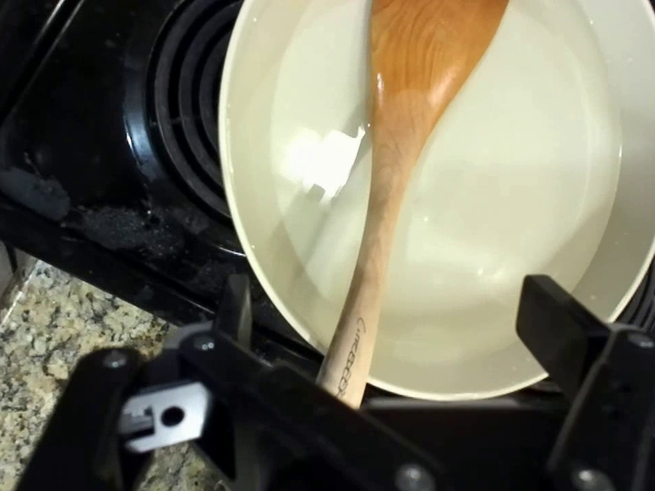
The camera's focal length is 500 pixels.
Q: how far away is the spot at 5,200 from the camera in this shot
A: around 25.0 cm
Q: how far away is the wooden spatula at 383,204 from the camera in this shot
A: around 26.6 cm
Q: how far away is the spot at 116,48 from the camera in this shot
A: around 26.5 cm
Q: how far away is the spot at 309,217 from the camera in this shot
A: around 29.6 cm
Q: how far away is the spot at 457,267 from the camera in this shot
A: around 33.7 cm
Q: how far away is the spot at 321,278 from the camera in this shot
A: around 30.0 cm
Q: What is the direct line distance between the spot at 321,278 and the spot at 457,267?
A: around 9.6 cm
